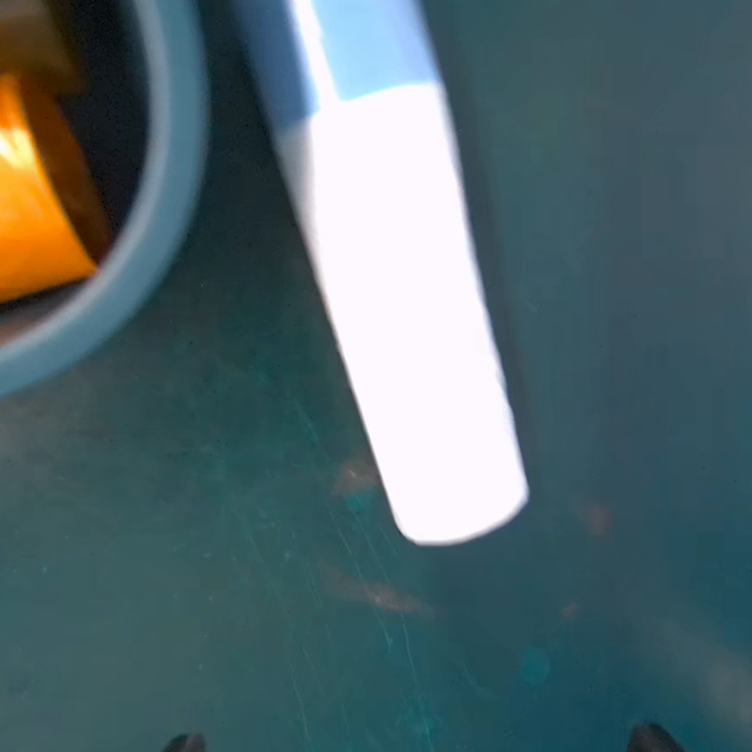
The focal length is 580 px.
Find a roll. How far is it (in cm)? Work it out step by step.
Location: (390, 269)
Edge pixels: (312, 267), (470, 222)
Size in the image = √((470 - 312)² + (267 - 222)²) = 164 px
True size ≈ 4.5 cm
Depth = focal length · true size / size in the image = 580 · 4.5 / 164 = 15.9 cm
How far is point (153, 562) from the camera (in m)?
0.20
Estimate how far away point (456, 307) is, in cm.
16.4
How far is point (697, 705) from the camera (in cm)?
30.3
